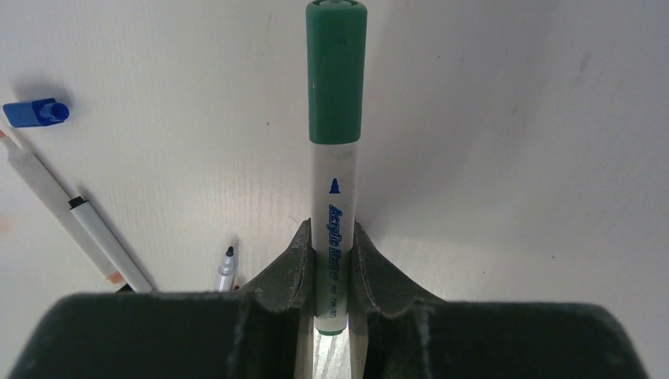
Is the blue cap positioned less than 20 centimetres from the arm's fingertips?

yes

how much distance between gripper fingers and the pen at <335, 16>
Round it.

I estimate 9 centimetres.

